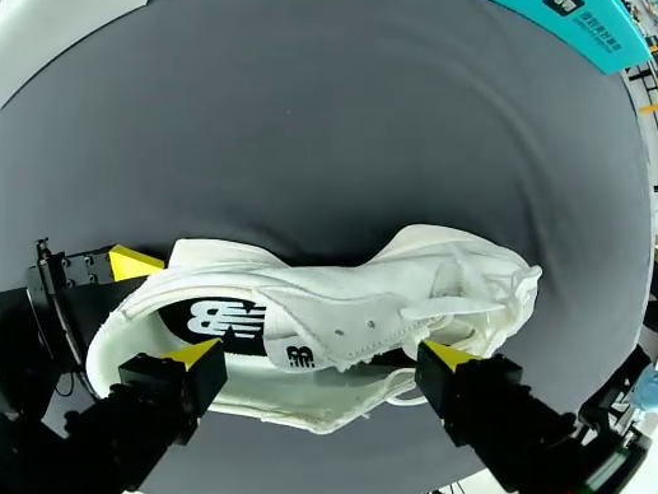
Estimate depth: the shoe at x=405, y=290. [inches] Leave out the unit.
5.0

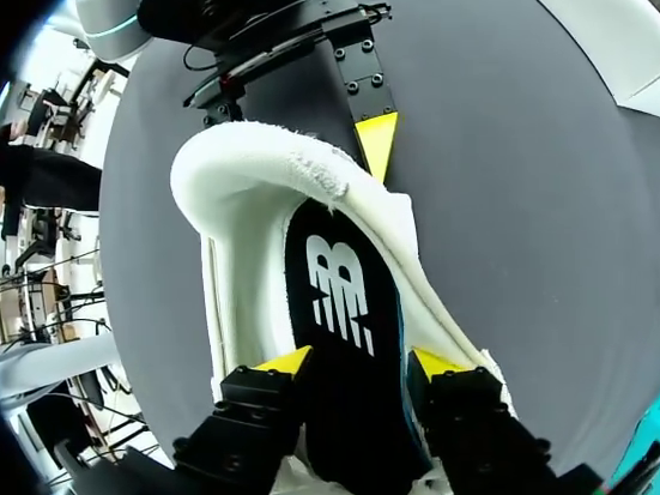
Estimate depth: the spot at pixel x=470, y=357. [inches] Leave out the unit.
3.4

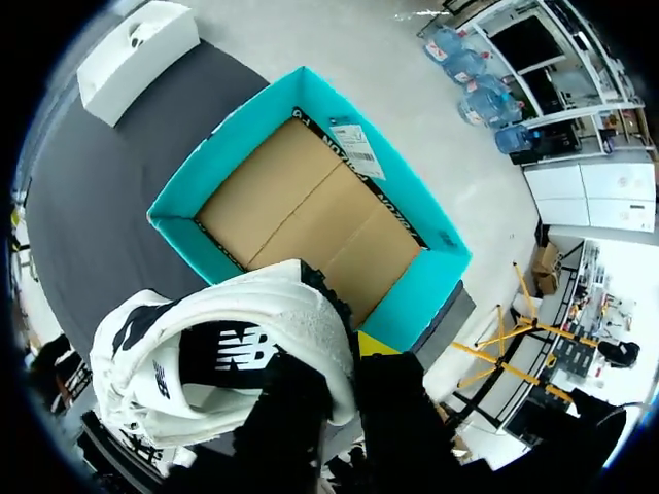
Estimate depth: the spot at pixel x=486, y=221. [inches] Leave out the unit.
62.3

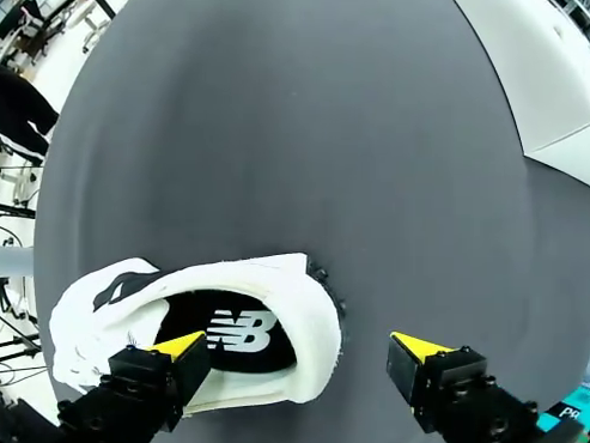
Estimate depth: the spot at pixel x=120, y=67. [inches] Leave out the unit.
9.8

